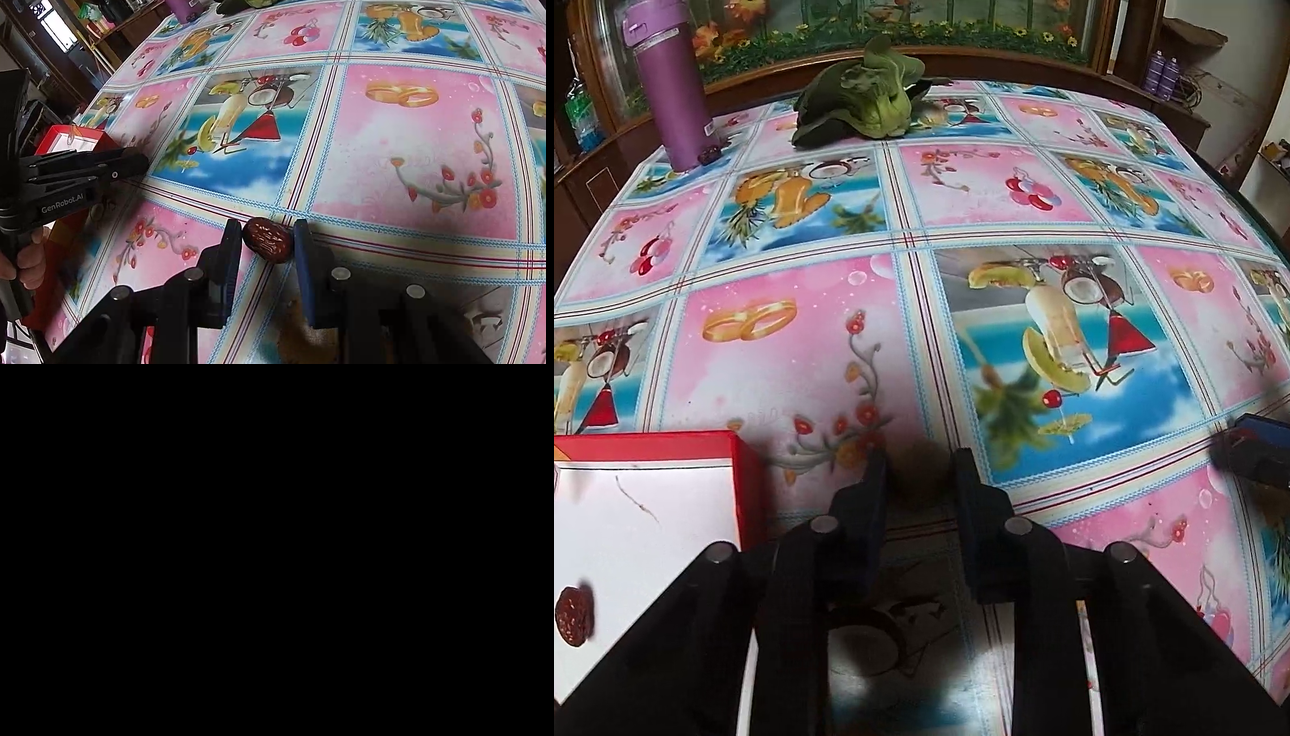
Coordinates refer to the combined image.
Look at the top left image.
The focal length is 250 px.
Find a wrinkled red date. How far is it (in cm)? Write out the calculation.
Pixel: (268, 241)
Endpoints: (261, 257), (275, 223)
Span in the image = √((275 − 261)² + (257 − 223)²) = 37 px
Physical span ≈ 1.9 cm
Depth = focal length × physical span / span in the image = 250 × 1.9 / 37 = 12.8 cm
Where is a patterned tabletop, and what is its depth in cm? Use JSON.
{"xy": [412, 139], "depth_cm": 13.2}
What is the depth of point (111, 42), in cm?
163.9
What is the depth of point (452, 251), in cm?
9.1
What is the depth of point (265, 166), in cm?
16.2
